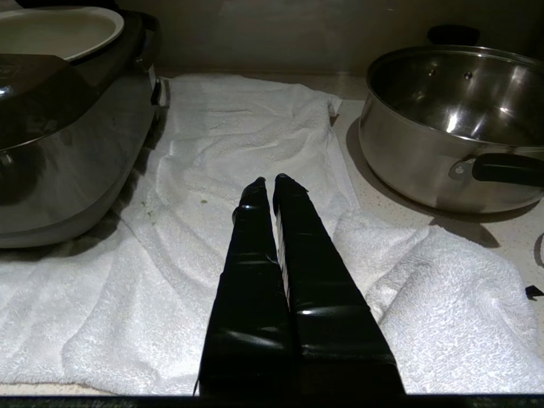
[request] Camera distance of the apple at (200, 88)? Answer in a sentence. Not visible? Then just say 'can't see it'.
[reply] can't see it
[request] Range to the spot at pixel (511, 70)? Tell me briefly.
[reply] Depth: 504 millimetres.
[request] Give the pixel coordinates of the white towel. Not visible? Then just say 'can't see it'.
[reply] (234, 141)
